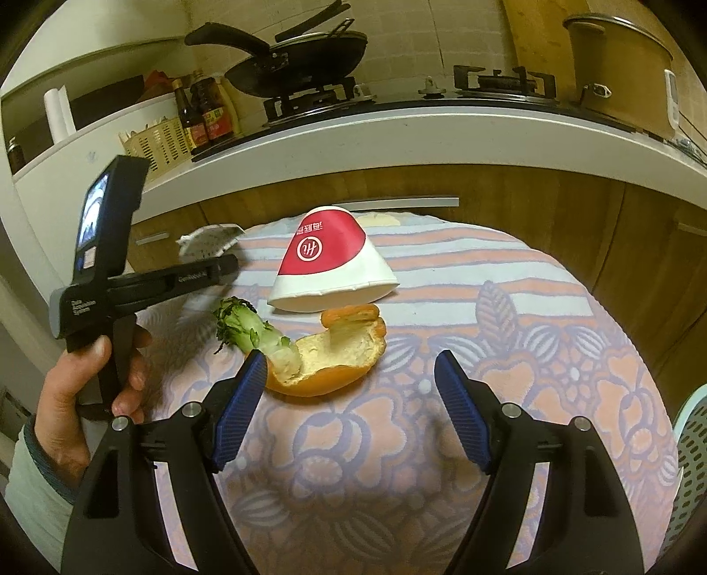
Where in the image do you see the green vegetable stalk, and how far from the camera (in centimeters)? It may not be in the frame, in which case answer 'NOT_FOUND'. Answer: column 248, row 327, 17 cm
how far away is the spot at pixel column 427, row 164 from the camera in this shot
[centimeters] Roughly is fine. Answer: 25
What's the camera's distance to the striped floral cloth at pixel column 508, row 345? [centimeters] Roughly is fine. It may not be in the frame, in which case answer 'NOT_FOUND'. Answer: 14
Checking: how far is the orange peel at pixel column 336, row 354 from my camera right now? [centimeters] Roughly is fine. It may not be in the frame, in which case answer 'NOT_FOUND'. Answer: 14
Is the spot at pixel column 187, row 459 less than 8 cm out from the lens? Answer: yes
